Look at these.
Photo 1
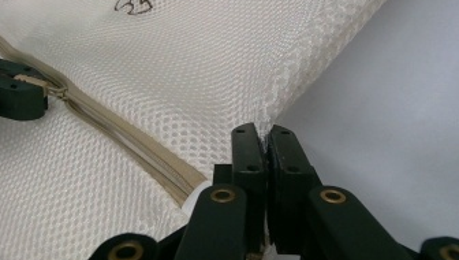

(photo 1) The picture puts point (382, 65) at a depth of 151 millimeters.
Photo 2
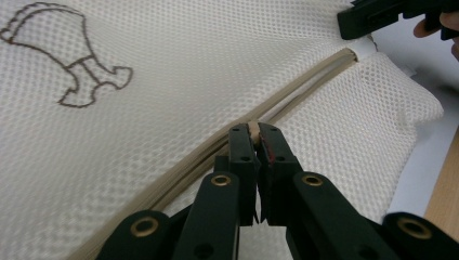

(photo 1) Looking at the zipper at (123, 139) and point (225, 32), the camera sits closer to the zipper at (123, 139).
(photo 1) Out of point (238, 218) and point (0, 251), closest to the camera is point (238, 218).
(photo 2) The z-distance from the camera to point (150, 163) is 94 millimeters.
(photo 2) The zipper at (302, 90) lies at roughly 144 millimeters from the camera.
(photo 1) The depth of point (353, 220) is 60 millimeters.
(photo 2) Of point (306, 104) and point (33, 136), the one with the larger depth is point (306, 104).
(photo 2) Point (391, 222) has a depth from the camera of 56 millimeters.
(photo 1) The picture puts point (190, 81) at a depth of 172 millimeters.
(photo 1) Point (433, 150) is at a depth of 127 millimeters.
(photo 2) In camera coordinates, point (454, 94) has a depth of 254 millimeters.
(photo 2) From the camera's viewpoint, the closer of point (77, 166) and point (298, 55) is point (77, 166).
